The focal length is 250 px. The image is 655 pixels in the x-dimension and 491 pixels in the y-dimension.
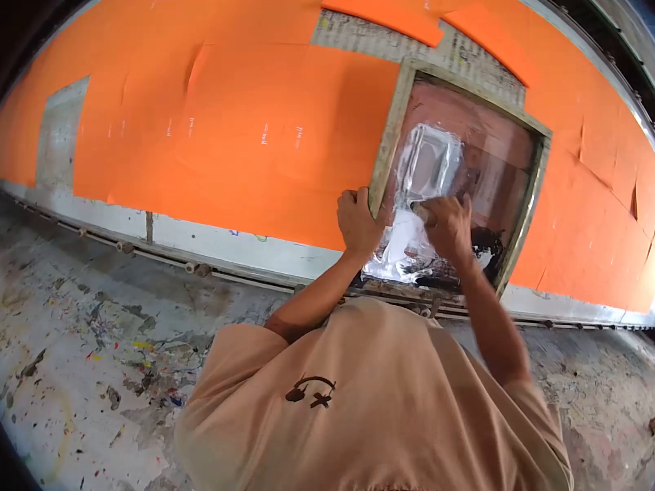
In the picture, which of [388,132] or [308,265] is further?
[308,265]

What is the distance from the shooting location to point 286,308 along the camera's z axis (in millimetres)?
414

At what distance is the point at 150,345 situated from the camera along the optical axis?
754mm

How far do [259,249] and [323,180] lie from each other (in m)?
0.227

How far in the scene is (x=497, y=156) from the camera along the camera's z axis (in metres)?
0.500

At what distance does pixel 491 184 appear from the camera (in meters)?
0.535

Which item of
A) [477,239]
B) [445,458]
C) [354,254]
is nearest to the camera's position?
[445,458]

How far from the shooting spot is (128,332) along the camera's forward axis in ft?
2.501

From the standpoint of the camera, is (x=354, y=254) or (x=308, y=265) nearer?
(x=354, y=254)

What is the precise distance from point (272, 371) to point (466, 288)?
361 mm

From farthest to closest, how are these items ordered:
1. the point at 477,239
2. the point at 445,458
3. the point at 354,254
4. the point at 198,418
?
the point at 477,239 → the point at 354,254 → the point at 198,418 → the point at 445,458

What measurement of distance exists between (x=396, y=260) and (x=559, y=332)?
202.8cm

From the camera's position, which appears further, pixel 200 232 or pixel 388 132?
pixel 200 232

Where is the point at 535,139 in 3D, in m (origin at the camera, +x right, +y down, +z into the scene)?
(0.545, -0.293, 0.452)

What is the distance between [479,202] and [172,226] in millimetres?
825

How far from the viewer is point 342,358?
0.265m

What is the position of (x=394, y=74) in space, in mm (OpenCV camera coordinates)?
(147, -404, 478)

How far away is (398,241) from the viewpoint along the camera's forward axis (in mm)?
593

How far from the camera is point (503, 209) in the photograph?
0.552 m

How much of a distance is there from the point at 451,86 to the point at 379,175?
292 mm

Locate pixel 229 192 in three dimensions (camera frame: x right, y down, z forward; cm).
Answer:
(-24.2, -13.0, 57.9)

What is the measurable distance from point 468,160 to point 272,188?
19.16 inches

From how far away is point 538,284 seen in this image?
2.028 ft
